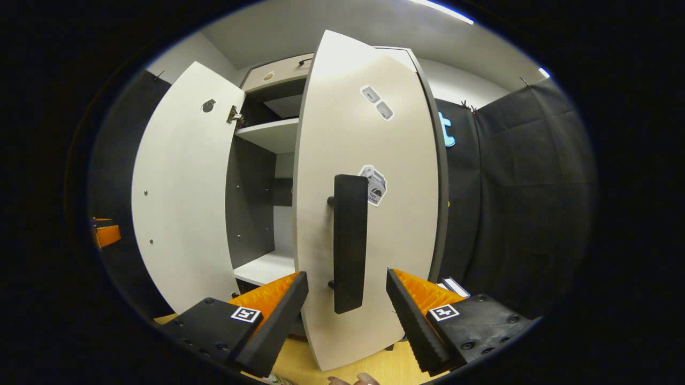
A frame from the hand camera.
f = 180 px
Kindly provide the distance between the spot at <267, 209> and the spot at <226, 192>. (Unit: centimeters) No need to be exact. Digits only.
22
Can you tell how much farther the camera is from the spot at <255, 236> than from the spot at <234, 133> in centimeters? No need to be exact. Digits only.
12
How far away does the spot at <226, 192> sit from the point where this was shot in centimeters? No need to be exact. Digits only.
37
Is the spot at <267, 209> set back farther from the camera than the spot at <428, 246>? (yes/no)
yes
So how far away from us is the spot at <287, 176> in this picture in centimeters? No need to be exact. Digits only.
60
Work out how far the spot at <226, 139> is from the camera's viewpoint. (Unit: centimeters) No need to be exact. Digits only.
34
